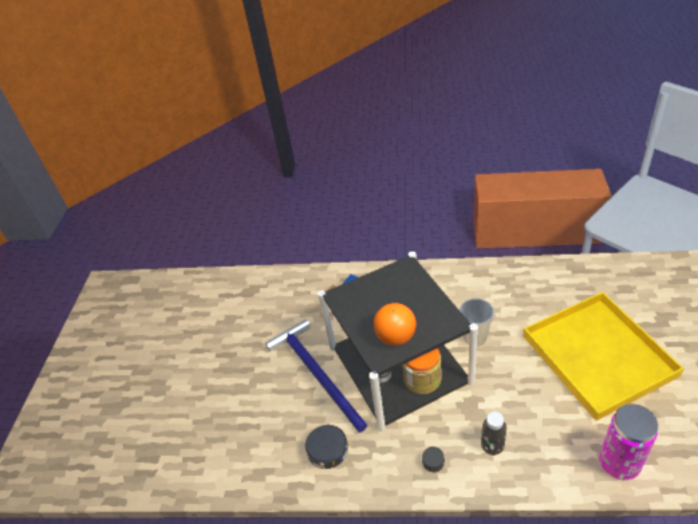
The camera is separated from the spot at pixel (484, 432) by 1.18 meters.
The camera is separated from the cup at (478, 315) by 1.41 meters.
The camera is separated from the spot at pixel (484, 338) by 1.39 meters.
The camera is separated from the cap at (433, 459) by 1.20 meters.
